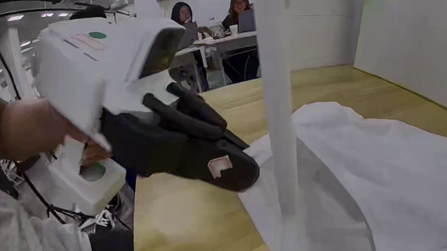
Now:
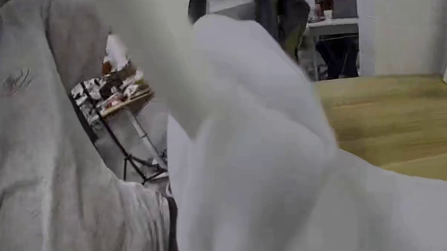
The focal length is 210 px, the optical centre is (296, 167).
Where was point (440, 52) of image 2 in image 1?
[346, 42]
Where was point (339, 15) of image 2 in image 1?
[244, 29]
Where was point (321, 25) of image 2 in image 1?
[228, 39]
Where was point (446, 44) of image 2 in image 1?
[352, 34]
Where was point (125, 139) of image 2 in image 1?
[45, 189]
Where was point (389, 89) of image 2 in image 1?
[302, 81]
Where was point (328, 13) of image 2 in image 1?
[234, 27]
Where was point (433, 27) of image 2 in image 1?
[338, 19]
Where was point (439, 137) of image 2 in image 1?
[361, 110]
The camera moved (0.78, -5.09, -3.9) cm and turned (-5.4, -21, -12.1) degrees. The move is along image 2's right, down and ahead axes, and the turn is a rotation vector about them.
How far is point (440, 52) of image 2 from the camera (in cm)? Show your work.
In image 1: (346, 42)
Lens distortion: too large to triangulate
Estimated depth ~ 56.1 cm
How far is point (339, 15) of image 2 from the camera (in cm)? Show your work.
In image 1: (244, 29)
Lens distortion: too large to triangulate
Estimated depth ~ 149.9 cm
